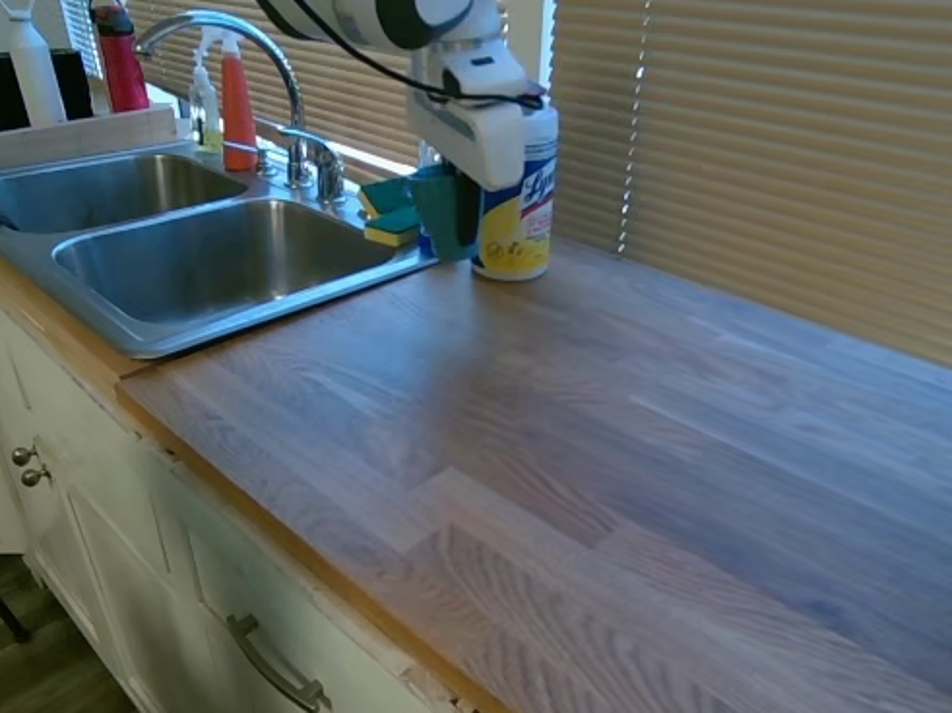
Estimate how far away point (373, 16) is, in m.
0.592
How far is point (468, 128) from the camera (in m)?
0.721
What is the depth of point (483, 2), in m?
0.668
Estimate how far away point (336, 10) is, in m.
0.610
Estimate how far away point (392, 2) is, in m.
0.580
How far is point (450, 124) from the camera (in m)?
0.749
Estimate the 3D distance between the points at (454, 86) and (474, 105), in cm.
2.8
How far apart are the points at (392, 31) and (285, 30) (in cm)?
12.7
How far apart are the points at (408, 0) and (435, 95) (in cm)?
15.0
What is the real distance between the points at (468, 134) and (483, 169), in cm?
3.9
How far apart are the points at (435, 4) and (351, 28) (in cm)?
7.0
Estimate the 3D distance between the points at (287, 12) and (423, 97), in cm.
18.9
